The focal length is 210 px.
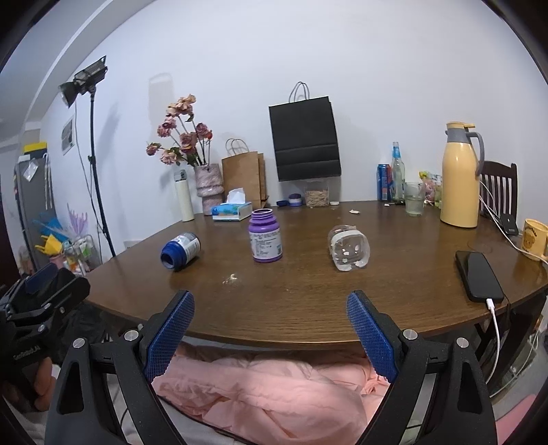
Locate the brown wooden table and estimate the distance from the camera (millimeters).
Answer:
[291,308], 272 millimeters

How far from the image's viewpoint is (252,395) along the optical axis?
20.1 centimetres

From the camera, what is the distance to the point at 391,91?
2.221 feet

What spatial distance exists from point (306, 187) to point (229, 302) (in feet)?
2.103

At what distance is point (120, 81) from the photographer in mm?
915

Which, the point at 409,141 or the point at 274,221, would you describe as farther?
the point at 409,141

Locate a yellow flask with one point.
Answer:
(459,178)

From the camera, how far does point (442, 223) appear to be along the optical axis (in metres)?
0.478

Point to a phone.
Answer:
(480, 276)

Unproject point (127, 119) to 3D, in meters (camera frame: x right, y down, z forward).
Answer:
(-0.943, -0.748, 1.000)

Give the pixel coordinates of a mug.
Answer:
(534, 240)

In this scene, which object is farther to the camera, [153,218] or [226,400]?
[153,218]

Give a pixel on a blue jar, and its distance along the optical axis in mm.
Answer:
(180, 252), 411 mm

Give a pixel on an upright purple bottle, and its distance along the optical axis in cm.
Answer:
(265,240), 39.9 cm

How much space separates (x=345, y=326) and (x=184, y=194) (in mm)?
851

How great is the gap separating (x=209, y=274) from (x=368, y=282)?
0.290m

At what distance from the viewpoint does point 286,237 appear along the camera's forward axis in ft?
1.777

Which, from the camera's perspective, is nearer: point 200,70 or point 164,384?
point 164,384

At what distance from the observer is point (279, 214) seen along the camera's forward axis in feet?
2.613

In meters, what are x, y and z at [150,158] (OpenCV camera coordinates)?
(-0.716, -0.444, 1.054)

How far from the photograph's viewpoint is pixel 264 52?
73.6cm

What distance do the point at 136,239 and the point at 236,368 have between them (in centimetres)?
139.0

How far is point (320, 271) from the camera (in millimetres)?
353
